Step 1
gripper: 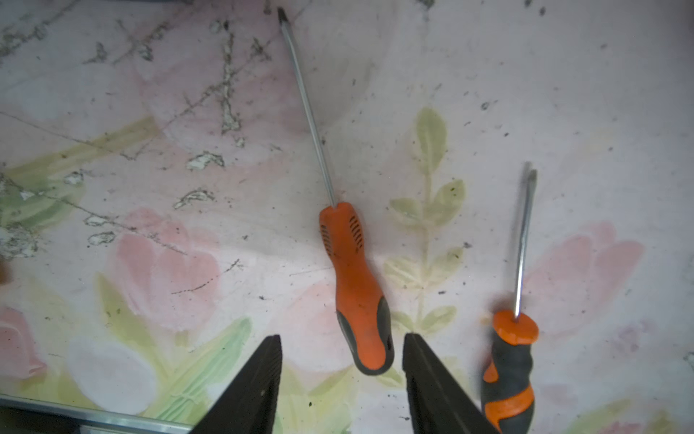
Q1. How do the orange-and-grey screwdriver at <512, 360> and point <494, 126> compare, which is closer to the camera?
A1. point <494, 126>

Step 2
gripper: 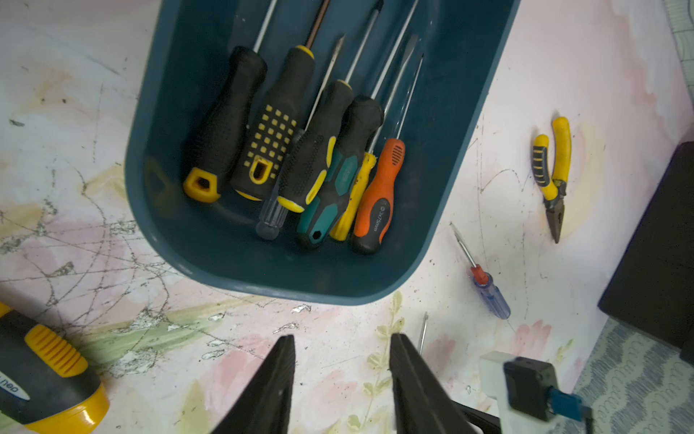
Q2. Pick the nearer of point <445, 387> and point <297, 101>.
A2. point <297, 101>

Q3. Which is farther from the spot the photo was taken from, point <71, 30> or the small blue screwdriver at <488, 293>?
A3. the small blue screwdriver at <488, 293>

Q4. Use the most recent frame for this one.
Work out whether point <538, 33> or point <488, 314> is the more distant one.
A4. point <488, 314>

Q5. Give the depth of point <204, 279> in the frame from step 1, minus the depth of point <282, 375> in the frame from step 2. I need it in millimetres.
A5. 57 mm

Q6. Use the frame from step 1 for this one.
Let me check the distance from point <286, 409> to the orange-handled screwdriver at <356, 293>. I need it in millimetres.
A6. 122 mm

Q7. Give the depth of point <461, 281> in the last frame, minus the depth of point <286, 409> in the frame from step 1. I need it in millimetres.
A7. 118 mm

